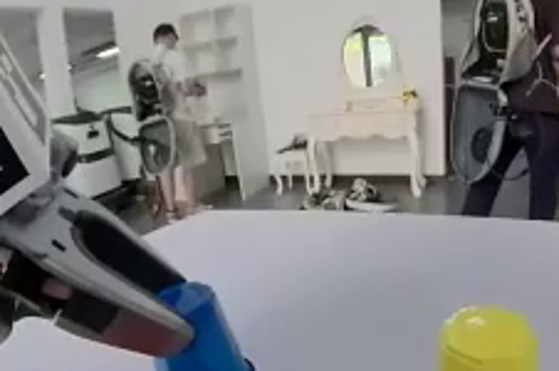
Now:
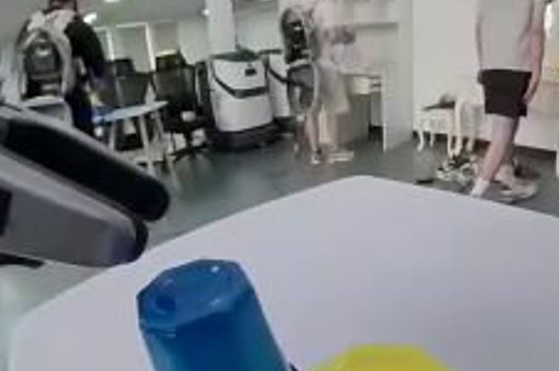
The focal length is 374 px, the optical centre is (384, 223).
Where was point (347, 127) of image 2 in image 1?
[204, 180]
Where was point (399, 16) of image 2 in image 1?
[242, 62]
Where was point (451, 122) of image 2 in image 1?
[306, 162]
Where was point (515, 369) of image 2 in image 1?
[386, 349]
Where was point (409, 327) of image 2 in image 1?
[270, 335]
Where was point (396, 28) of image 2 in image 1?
[241, 75]
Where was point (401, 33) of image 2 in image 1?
[246, 79]
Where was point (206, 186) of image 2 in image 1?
hidden
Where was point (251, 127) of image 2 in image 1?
[100, 193]
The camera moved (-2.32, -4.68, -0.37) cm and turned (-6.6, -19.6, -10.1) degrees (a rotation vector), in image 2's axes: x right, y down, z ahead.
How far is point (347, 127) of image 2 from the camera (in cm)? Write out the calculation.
In image 1: (204, 180)
Lens distortion: too large to triangulate
Depth ≈ 423.0 cm
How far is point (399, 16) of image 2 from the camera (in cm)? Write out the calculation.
In image 1: (242, 62)
Lens distortion: too large to triangulate
Depth ≈ 353.6 cm
